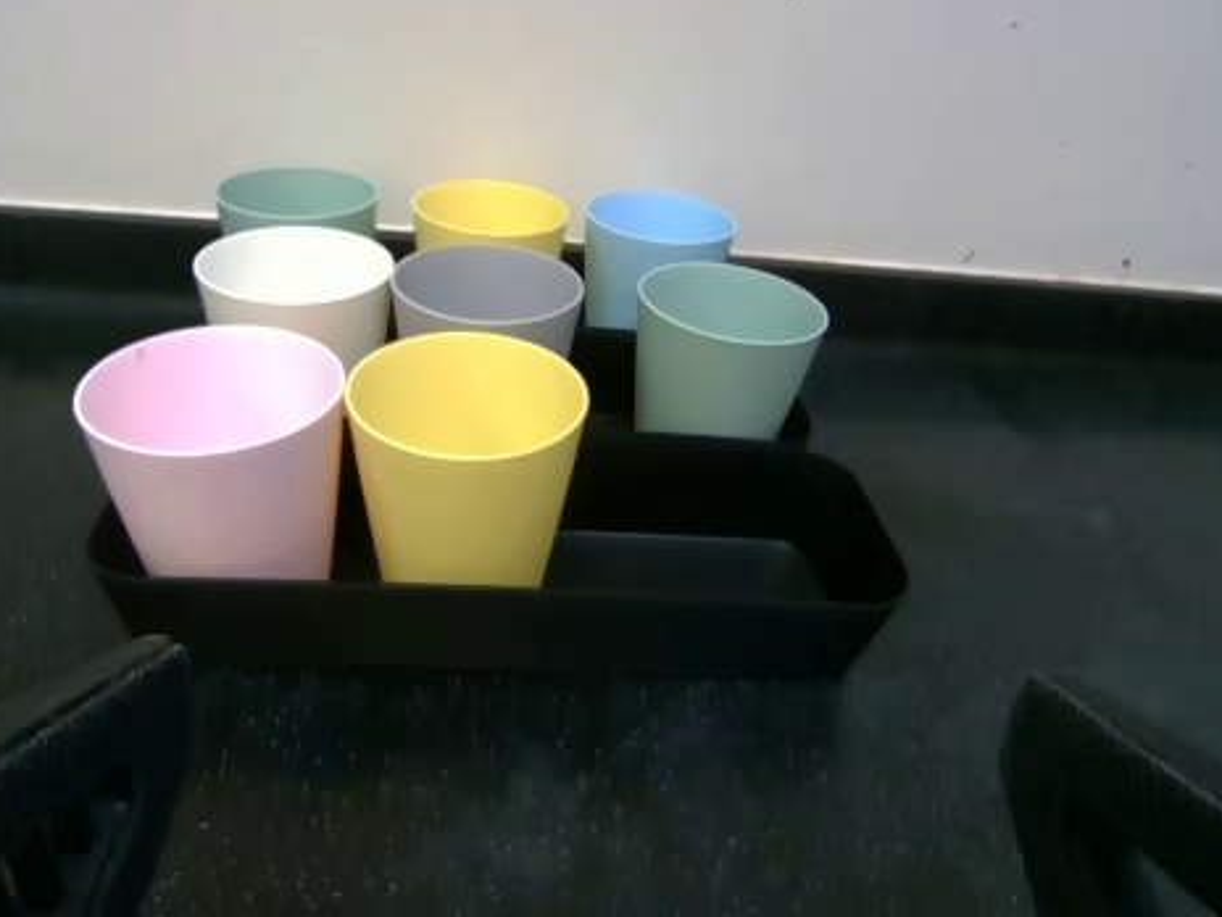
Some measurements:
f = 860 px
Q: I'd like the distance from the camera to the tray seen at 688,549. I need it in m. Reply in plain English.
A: Relative to the camera, the tray seen at 688,549 sits at a depth of 0.349 meters.
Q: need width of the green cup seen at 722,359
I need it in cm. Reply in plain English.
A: From the image, the width of the green cup seen at 722,359 is estimated at 6.7 centimeters.
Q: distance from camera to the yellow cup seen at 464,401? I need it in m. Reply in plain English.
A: The yellow cup seen at 464,401 lies at roughly 0.295 meters from the camera.
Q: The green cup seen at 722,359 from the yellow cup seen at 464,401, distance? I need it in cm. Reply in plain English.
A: The green cup seen at 722,359 and the yellow cup seen at 464,401 sit about 9.8 centimeters from each other.
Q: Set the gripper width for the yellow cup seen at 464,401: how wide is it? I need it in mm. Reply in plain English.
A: Side to side, the width of the yellow cup seen at 464,401 is about 62 millimeters.
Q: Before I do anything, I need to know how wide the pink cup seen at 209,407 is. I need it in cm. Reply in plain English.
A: To fit around the pink cup seen at 209,407, the fingers should spread 6.5 centimeters.
